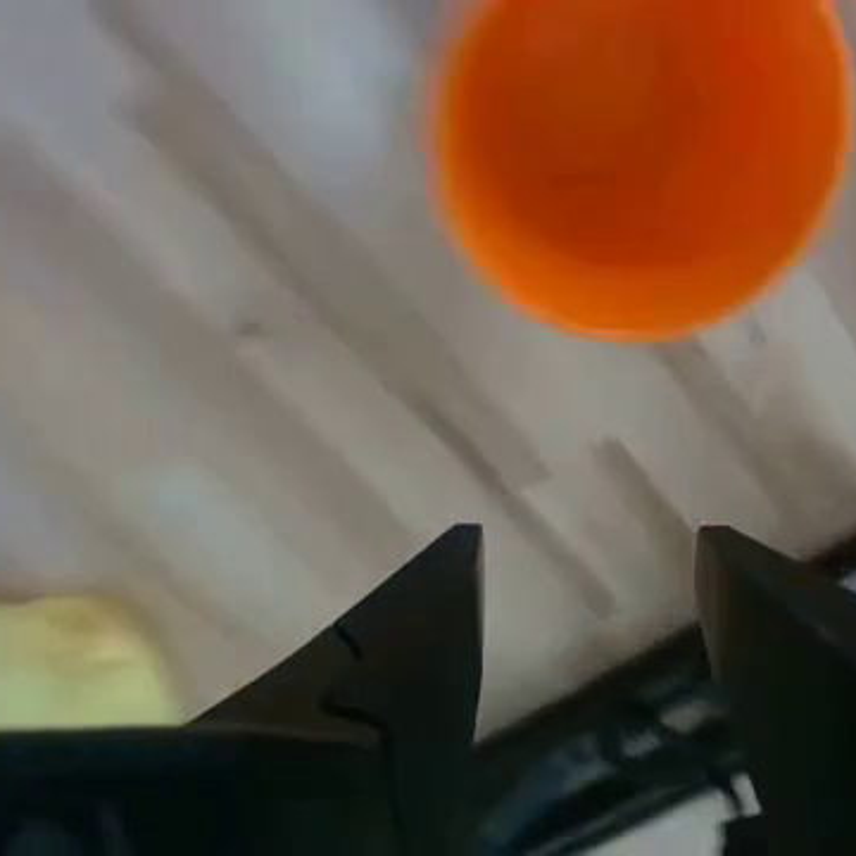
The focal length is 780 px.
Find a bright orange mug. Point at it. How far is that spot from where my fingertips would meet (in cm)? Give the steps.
Where the fingertips would meet: pixel (611, 556), depth ≈ 10.9 cm
Bright orange mug: pixel (643, 117), depth ≈ 23.5 cm
Forward = object depth - fingertip depth = 23.5 - 10.9 = 12.6 cm
Right of the fingertips ≈ 2.2 cm
Down from the fingertips ≈ -11.1 cm
Straight-line distance = √(forward² + right² + down²) = √(12.6² + 2.2² + (-11.1)²) = 16.9 cm
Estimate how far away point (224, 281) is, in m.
0.26
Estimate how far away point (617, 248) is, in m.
0.22
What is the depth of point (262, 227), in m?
0.25
